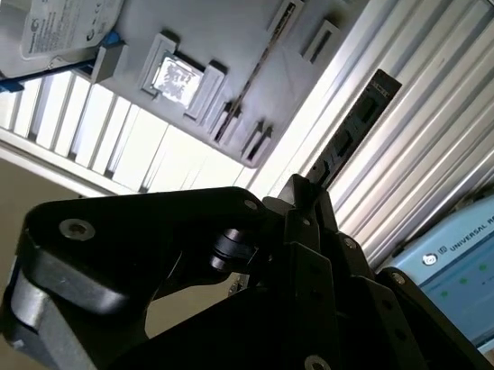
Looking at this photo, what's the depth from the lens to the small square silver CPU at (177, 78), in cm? 31.9 centimeters
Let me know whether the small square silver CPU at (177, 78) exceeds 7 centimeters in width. no
